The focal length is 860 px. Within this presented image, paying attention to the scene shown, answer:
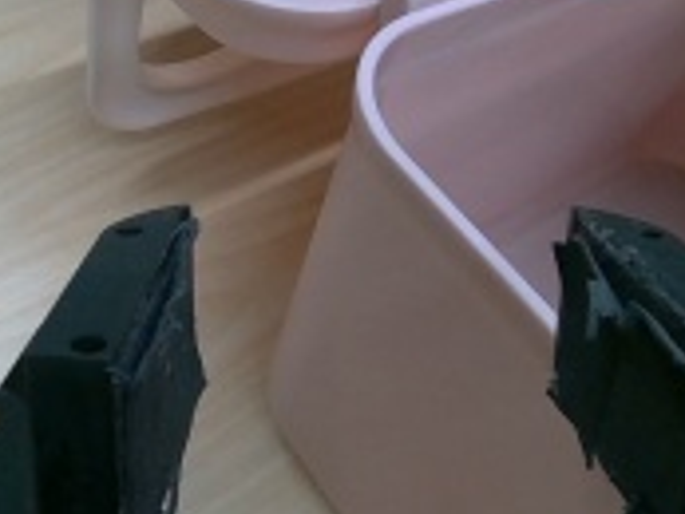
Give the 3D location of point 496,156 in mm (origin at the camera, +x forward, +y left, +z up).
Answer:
(246, -44, 29)

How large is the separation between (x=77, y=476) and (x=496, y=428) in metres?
0.10

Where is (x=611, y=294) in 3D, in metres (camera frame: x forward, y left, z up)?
(0.095, -0.029, -0.004)

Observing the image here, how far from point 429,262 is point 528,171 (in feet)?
0.42

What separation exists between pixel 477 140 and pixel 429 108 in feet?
0.12

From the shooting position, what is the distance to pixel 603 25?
0.726ft

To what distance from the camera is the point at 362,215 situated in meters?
0.17

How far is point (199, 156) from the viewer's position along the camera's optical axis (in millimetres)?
295

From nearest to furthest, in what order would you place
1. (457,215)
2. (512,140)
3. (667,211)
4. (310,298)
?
(457,215)
(310,298)
(512,140)
(667,211)

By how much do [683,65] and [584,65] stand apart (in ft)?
0.24

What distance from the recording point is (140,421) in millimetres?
76

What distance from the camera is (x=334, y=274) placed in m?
0.18

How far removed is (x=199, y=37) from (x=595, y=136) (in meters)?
0.15

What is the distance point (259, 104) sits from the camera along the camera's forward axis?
1.036 ft

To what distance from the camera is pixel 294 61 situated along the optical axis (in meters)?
0.18

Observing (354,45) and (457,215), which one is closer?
(457,215)

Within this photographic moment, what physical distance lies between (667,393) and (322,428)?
14.3cm

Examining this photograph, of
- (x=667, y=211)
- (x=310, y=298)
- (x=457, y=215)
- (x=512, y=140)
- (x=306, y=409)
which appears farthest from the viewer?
(x=667, y=211)

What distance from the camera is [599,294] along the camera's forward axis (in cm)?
9.6

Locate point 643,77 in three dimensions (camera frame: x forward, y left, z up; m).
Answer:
(0.271, -0.094, 0.057)

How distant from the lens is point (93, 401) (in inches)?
2.81
